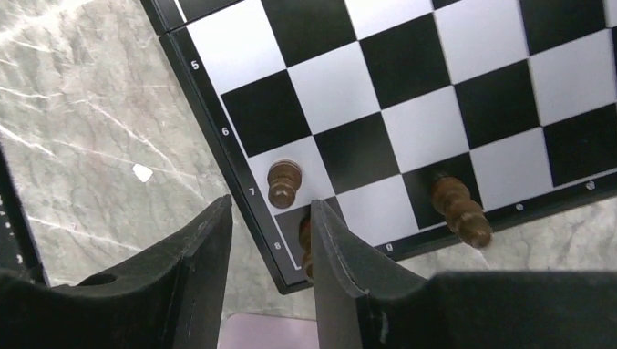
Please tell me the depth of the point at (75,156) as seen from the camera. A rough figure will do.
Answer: Roughly 198 mm from the viewpoint.
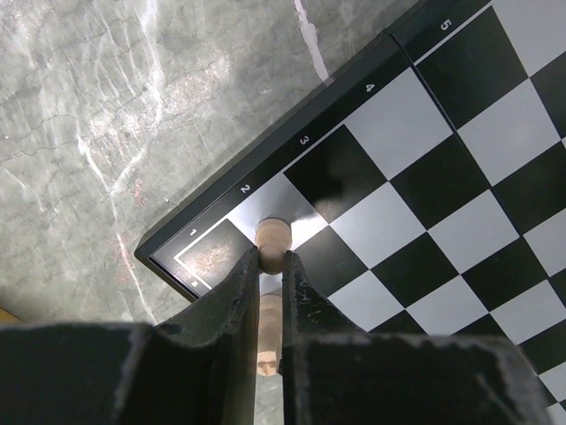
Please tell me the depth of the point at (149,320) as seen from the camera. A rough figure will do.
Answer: Roughly 214 mm from the viewpoint.
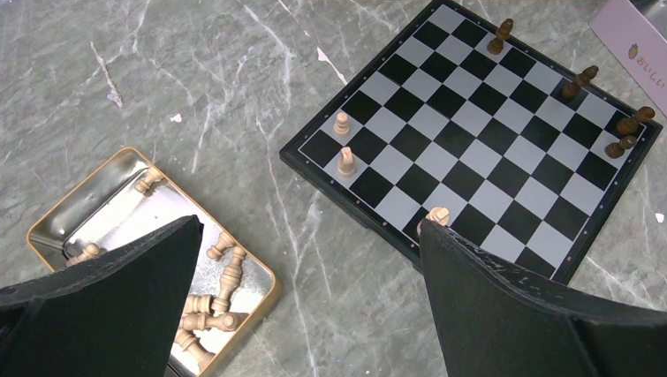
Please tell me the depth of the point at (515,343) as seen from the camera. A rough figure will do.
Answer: Roughly 76 mm from the viewpoint.
